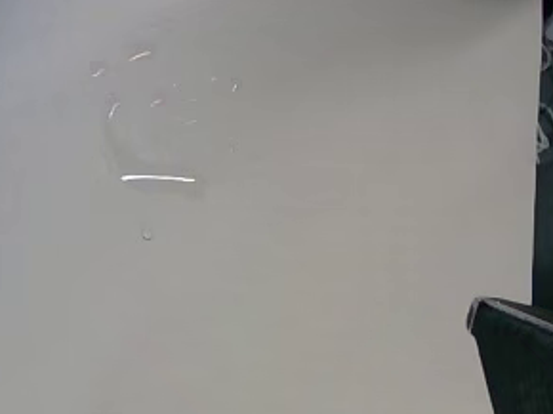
Of the two, point column 462, row 25 and point column 195, row 29, the farther is point column 462, row 25.
Seen from the camera, point column 126, row 82 lies at a depth of 22 cm.
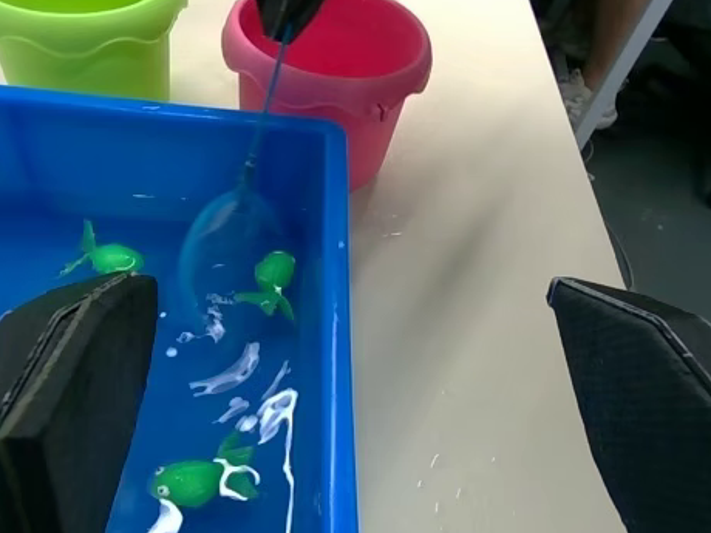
Of the two, point column 472, row 149 and point column 486, row 476, the farther is point column 472, row 149.
Seen from the camera, point column 425, row 314 lies at a depth of 32 cm.
